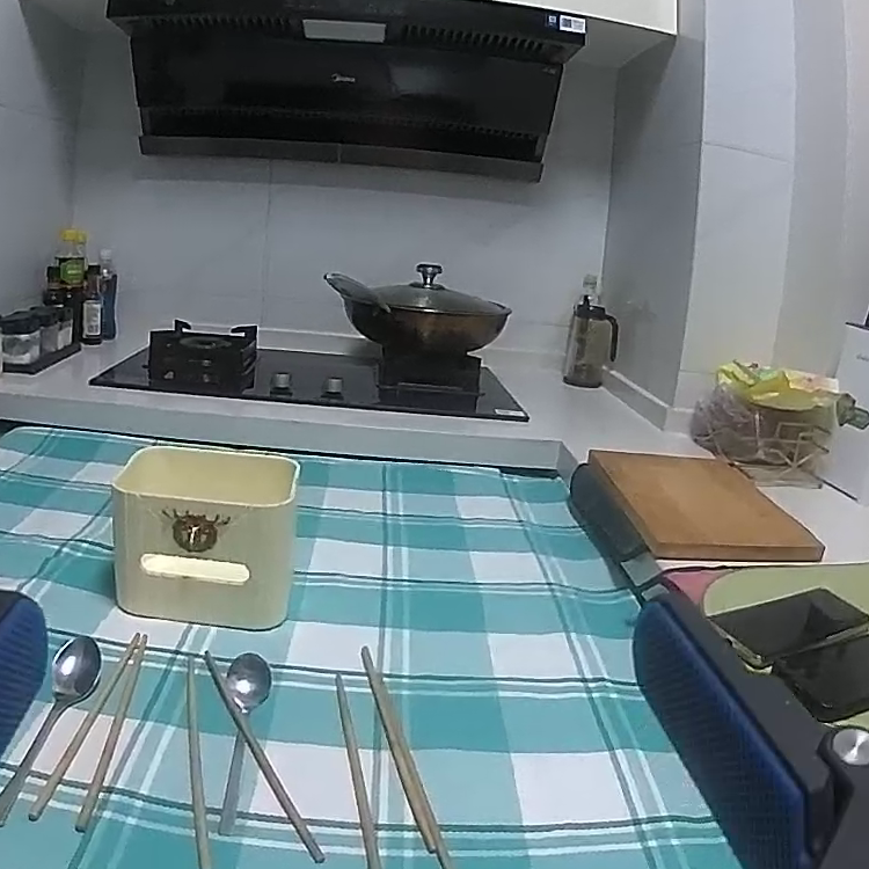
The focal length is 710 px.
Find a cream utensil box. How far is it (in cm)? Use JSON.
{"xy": [204, 525], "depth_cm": 58.7}
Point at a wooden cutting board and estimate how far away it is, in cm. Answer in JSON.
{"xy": [686, 504], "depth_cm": 75.7}
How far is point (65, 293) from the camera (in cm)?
147.2
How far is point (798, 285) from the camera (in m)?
1.027
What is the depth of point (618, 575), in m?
0.748
